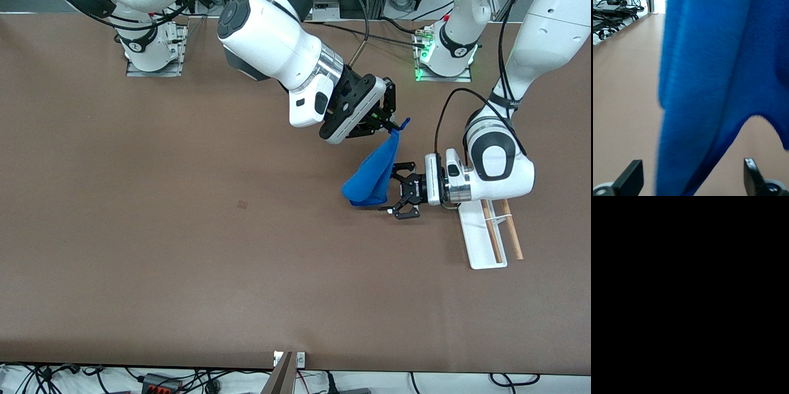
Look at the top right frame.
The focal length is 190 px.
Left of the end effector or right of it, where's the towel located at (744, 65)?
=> right
